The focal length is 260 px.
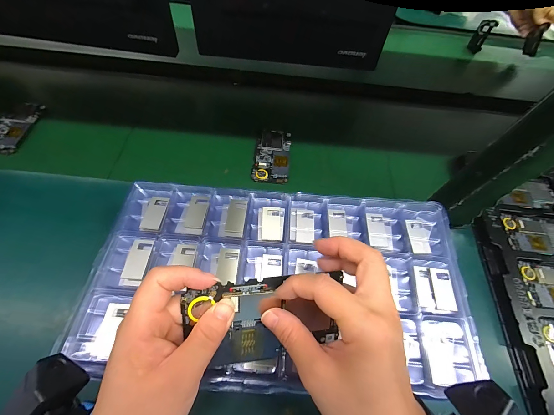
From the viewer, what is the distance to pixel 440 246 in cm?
30.5

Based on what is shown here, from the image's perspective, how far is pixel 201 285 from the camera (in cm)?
17.7

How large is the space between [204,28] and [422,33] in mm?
733

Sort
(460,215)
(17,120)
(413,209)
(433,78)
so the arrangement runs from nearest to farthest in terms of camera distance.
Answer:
1. (413,209)
2. (460,215)
3. (17,120)
4. (433,78)

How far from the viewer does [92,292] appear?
0.25 meters

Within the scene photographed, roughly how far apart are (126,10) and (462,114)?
2.243 feet

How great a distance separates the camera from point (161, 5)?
482mm

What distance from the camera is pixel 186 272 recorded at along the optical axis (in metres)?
0.17

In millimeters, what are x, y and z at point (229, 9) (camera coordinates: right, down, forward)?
(-83, -346, 452)

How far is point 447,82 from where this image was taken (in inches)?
32.78

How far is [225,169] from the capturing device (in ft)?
1.56

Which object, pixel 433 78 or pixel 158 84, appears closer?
pixel 158 84

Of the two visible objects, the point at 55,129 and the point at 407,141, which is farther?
the point at 407,141

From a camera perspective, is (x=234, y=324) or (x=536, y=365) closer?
(x=234, y=324)

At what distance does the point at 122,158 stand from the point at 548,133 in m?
0.57

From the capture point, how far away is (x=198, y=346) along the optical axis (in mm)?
167

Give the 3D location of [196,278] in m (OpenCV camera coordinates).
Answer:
(-0.055, 0.048, 0.176)

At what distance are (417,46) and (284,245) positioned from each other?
36.25 inches

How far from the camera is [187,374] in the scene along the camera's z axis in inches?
6.28

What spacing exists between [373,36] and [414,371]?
1.781 feet

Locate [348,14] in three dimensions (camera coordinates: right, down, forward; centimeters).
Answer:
(12.8, -34.3, 46.0)

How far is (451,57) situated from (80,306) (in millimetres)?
1061

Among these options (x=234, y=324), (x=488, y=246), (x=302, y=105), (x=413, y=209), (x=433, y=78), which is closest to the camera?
(x=234, y=324)
